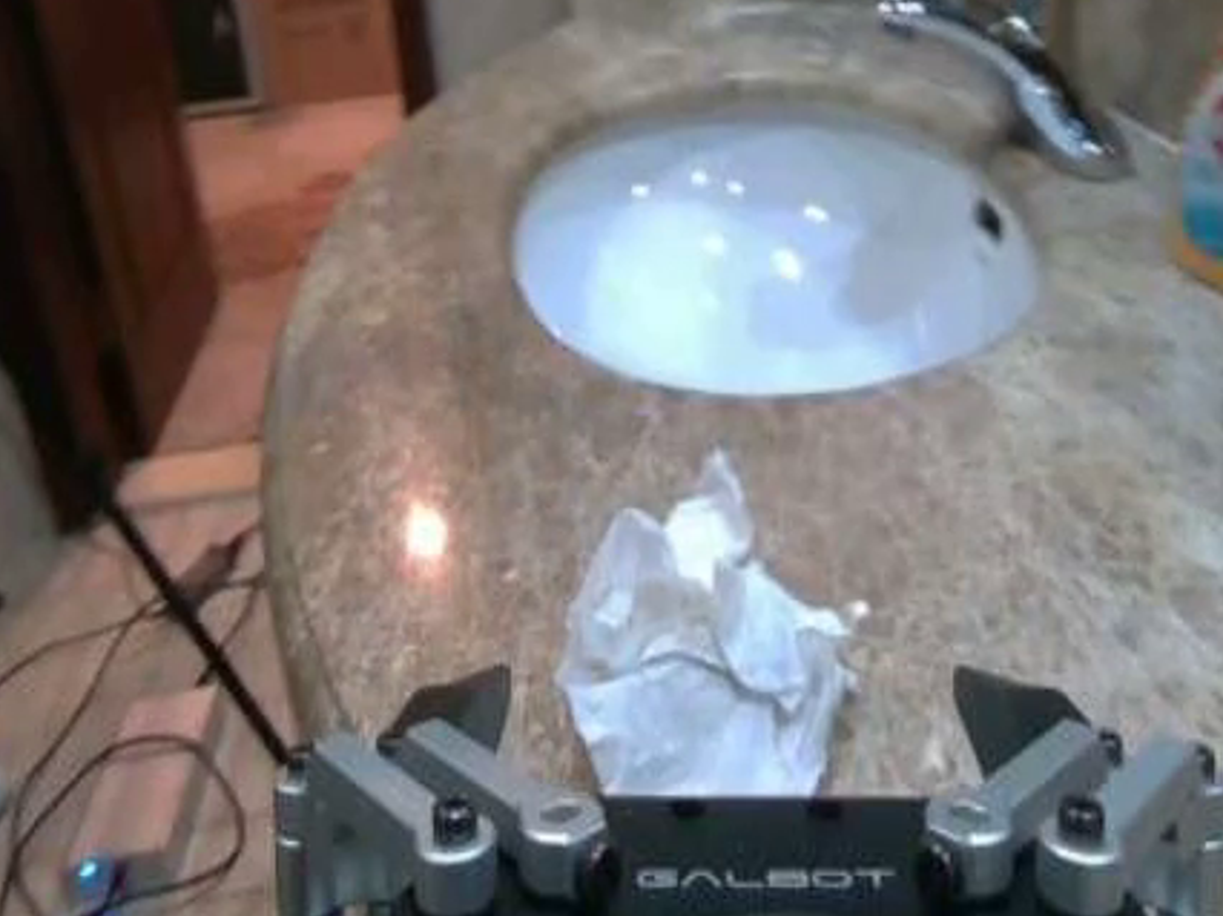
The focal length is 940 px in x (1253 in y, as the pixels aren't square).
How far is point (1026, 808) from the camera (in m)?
0.140
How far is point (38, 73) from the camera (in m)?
1.735
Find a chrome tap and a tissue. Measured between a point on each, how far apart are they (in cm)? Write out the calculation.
Chrome tap: pixel (1017, 38), depth: about 61.7 cm
Tissue: pixel (699, 679), depth: about 27.8 cm
Gap in the image plane: about 32.1 cm
Depth gap = 61.7 - 27.8 = 33.9 cm
Straight-line distance = sqrt(gap in the image plane^2 + depth gap^2) = sqrt(32.1^2 + 33.9^2) = 46.7 cm
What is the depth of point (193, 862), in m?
1.241
